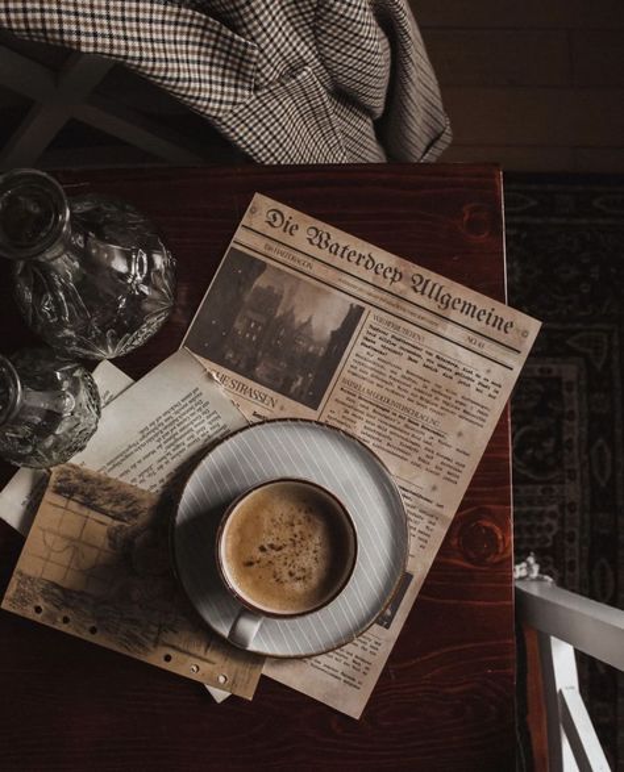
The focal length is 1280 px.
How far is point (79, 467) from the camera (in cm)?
84.2
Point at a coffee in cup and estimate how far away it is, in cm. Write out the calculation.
Pixel: (286, 547)
Endpoints: (228, 588), (344, 508)
Size in the image = √((344 − 228)² + (588 − 508)²) = 141 px
Physical size ≈ 8.9 cm
Distance = focal length × physical size / size in the image = 1280 × 8.9 / 141 = 80.8 cm
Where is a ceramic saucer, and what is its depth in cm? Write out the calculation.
Pixel: (307, 464)
Endpoints: (196, 467), (394, 591)
Size in the image = √((394 − 196)² + (591 − 467)²) = 234 px
Physical size ≈ 15.1 cm
Distance = focal length × physical size / size in the image = 1280 × 15.1 / 234 = 82.6 cm
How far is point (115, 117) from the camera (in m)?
1.030
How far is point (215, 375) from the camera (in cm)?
84.6
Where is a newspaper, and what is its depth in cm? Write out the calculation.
Pixel: (361, 384)
Endpoints: (321, 222), (361, 712)
Size in the image = √((361 − 321)² + (712 − 222)²) = 492 px
Physical size ≈ 32.5 cm
Distance = focal length × physical size / size in the image = 1280 × 32.5 / 492 = 84.6 cm
